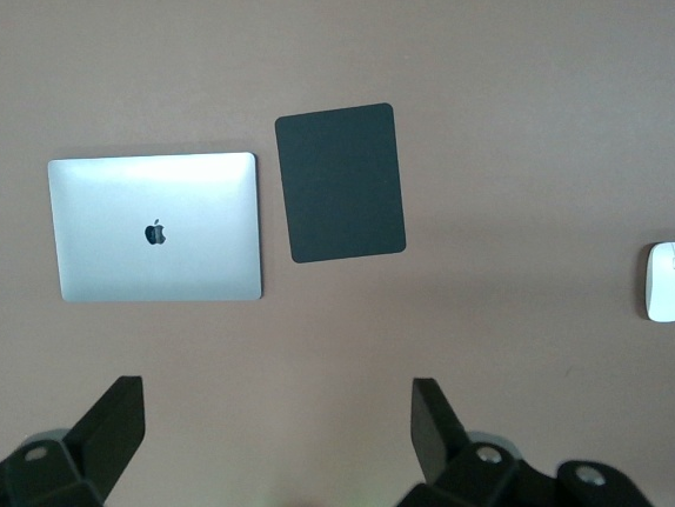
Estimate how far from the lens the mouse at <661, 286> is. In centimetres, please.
62.4
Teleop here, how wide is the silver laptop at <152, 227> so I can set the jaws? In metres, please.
0.210
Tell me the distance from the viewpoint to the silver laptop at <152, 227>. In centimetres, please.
66.1
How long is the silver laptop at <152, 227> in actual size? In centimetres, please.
30.6
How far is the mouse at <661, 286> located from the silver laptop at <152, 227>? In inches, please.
28.3
